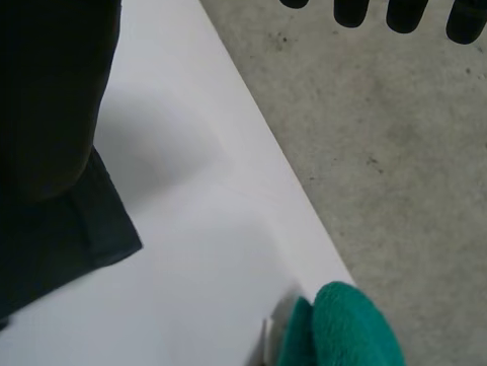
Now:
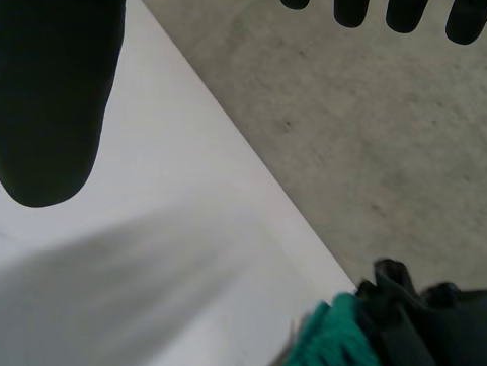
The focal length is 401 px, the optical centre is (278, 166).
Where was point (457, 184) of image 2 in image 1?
[474, 149]
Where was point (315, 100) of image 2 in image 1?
[324, 16]
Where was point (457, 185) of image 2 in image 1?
[474, 151]
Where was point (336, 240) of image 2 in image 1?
[320, 190]
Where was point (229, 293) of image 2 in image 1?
[186, 303]
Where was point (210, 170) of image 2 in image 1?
[176, 104]
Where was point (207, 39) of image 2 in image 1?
out of view
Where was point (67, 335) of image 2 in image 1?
out of view
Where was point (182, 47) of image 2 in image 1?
out of view
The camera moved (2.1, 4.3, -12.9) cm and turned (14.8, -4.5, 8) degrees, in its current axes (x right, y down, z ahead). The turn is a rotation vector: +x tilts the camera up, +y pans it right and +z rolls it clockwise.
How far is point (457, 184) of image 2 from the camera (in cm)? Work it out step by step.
In image 1: (474, 149)
Lens distortion: small
Without the rotation = (474, 149) rotated by (-14.8, 4.5, -8) degrees = (521, 224)
Shift in x = 521 - 457 = 64 px
Pixels from centre = 521 - 278 = 243 px
Depth = (focal length * move right - pixels from centre * move ahead) / shift = (401 * 2.1 - 243 * (-12.9)) / 64 = (842.1 - (-3134.7)) / 64 = 3976.8 / 64 = 62.1 cm
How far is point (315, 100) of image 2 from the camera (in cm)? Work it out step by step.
In image 1: (324, 16)
Lens distortion: small
Without the rotation = (324, 16) rotated by (-14.8, 4.5, -8) degrees = (339, 118)
Shift in x = 339 - 315 = 24 px
Pixels from centre = 339 - 278 = 61 px
Depth = (focal length * move right - pixels from centre * move ahead) / shift = (401 * 2.1 - 61 * (-12.9)) / 24 = (842.1 - (-786.9)) / 24 = 1629 / 24 = 67.9 cm
